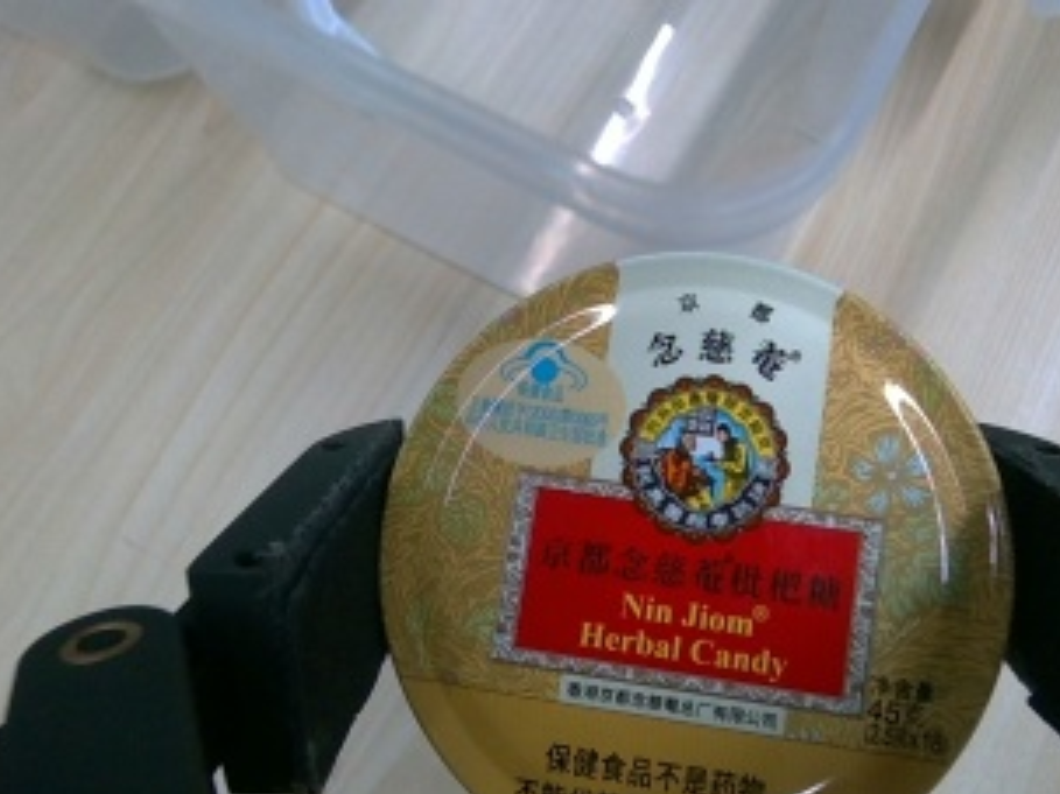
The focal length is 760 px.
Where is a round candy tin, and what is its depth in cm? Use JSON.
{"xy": [697, 578], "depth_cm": 7.7}
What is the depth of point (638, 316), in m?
0.080
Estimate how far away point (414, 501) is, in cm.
8.0
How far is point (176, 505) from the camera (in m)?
0.226
